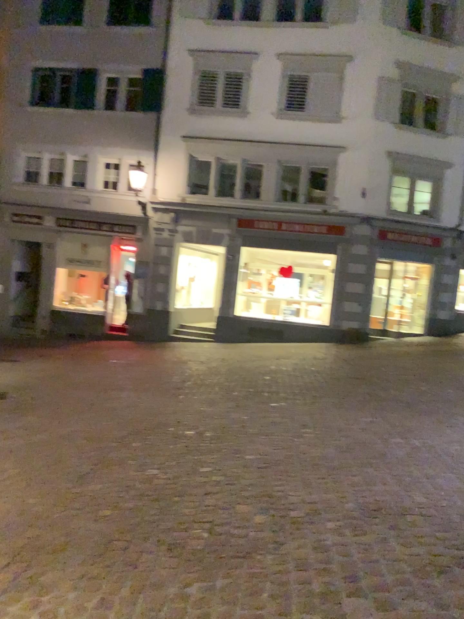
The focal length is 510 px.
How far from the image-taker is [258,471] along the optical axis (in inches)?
148

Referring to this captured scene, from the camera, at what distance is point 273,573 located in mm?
2324

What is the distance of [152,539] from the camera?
2.70m

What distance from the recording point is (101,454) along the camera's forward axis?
4.18 metres

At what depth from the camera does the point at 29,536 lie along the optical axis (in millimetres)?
2760

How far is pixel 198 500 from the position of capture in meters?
3.22

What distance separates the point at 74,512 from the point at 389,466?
2231 mm

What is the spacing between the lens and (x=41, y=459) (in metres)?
4.07

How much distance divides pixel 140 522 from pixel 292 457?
60.8 inches

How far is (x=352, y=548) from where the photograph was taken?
255 cm

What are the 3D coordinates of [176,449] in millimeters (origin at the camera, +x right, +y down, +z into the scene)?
(-459, 1233, 4301)

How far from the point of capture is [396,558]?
96.3 inches

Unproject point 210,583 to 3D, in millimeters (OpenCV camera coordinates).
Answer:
(-92, 1235, 2262)

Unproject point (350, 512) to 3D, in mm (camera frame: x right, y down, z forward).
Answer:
(695, 1223, 2988)
